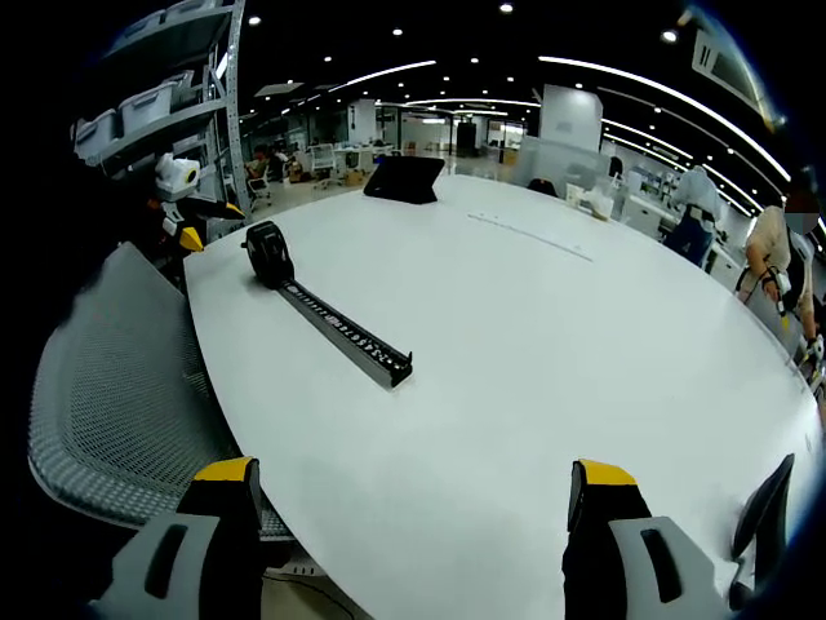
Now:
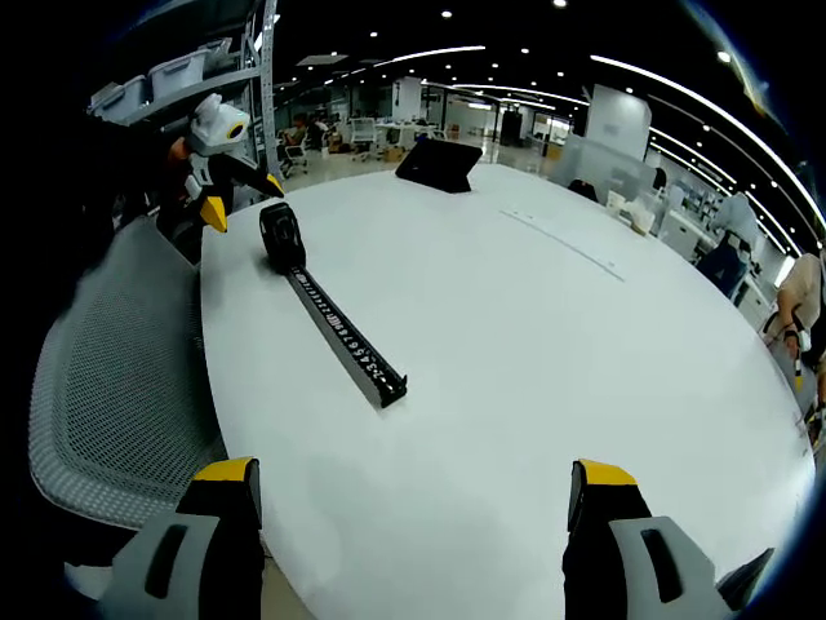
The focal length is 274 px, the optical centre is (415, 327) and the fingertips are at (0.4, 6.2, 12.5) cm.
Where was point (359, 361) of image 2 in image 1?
[363, 349]
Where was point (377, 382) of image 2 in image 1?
[384, 364]
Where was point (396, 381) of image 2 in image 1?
[402, 360]
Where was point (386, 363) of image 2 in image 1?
[390, 347]
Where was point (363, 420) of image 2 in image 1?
[371, 401]
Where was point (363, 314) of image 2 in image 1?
[358, 312]
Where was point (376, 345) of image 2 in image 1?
[375, 336]
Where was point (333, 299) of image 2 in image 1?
[327, 302]
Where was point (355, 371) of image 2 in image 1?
[360, 358]
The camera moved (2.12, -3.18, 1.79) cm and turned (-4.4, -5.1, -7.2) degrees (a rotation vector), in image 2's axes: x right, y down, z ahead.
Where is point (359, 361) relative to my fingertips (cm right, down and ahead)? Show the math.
Match in image 1: (363, 349)
Lens distortion: small
Corrected for the turn = (363, 349) rotated by (4.4, 5.1, 7.2) degrees = (387, 323)
Parallax in y = 323 − 361 = -38 px
Pixels from centre = 323 − 327 = -4 px
Depth = (focal length × move down − pixels from centre × move ahead) / parallax = (274 × (-3.18) − (-4) × 1.79) / (-38) = (-871.32 − (-7.16)) / (-38) = -864.16 / (-38) = 22.7 cm
Right of the camera = (x − centre x) × depth / focal length = (359 − 415) × 22.7 / 274 = -4.6 cm
Down from the camera = (y − centre y) × depth / focal length = (361 − 327) × 22.7 / 274 = 2.8 cm
Offset = (right, down, depth) − fingertips = (-4.6, 2.8, 22.7) − (0.4, 6.2, 12.5) = (-5.0, -3.4, 10.2) cm
Between the fingers? no
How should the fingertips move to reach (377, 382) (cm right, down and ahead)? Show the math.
Match in image 1: (384, 364)
Lens distortion: small
Corrected for the turn = (384, 364) rotated by (4.4, 5.1, 7.2) degrees = (406, 340)
Parallax in y = 340 − 382 = -42 px
Pixels from centre = 340 − 327 = 13 px
Depth = (focal length × move down − pixels from centre × move ahead) / parallax = (274 × (-3.18) − 13 × 1.79) / (-42) = (-871.32 − 23.27) / (-42) = -894.59 / (-42) = 21.3 cm
Right of the camera = (x − centre x) × depth / focal length = (377 − 415) × 21.3 / 274 = -3.0 cm
Down from the camera = (y − centre y) × depth / focal length = (382 − 327) × 21.3 / 274 = 4.3 cm
Offset = (right, down, depth) − fingertips = (-3.0, 4.3, 21.3) − (0.4, 6.2, 12.5) = (-3.4, -1.9, 8.8) cm
Between the fingers? no
